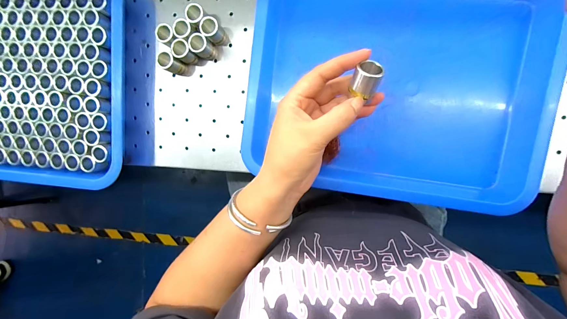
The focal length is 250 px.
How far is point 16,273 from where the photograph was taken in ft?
4.024

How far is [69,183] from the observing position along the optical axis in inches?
13.63

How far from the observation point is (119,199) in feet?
3.759

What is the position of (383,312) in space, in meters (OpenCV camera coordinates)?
(0.074, 0.114, 0.187)

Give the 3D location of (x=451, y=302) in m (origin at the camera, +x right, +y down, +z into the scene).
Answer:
(0.124, 0.106, 0.185)

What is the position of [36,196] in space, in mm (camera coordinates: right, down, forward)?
(-1167, 173, 1185)

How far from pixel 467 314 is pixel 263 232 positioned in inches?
6.65

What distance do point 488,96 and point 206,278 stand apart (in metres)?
0.365

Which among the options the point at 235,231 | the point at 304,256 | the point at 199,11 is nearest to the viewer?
the point at 304,256

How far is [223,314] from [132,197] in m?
1.133

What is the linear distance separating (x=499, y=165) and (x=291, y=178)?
25.6 centimetres

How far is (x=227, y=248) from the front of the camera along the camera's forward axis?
0.256 meters

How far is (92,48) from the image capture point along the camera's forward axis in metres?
0.323

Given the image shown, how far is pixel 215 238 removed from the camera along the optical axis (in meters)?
0.259

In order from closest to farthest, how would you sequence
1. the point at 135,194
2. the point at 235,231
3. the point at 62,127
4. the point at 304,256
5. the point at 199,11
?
the point at 304,256 → the point at 235,231 → the point at 199,11 → the point at 62,127 → the point at 135,194

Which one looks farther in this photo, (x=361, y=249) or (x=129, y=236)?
(x=129, y=236)

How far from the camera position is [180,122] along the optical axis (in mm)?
349

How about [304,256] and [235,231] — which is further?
[235,231]

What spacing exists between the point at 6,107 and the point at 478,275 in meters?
0.583

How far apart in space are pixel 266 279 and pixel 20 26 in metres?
0.450

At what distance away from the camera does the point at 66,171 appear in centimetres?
34.8

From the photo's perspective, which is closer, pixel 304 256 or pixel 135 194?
pixel 304 256

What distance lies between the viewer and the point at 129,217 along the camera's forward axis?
115.5cm
